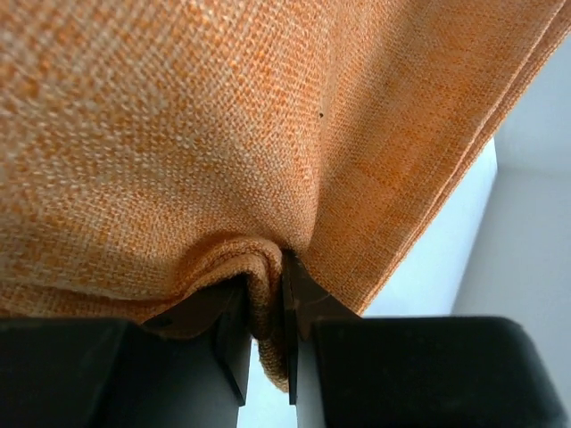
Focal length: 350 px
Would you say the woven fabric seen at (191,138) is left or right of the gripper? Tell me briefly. Left, that's it.
